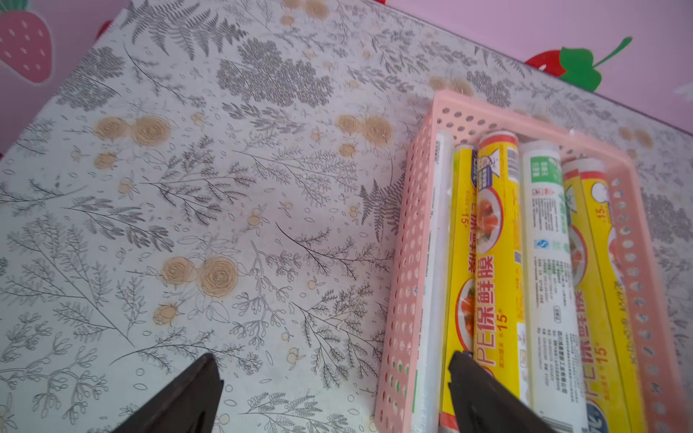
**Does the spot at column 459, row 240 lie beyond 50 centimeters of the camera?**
No.

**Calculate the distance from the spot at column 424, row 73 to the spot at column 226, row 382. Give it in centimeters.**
~45.7 centimeters

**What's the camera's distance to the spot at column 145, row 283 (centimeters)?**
The depth is 23.6 centimeters.

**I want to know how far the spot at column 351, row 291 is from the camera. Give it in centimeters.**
Somewhere near 26.4 centimeters.

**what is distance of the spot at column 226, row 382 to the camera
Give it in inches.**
The camera is 8.8 inches from the spot at column 226, row 382.

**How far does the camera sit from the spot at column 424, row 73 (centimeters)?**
About 37.9 centimeters.

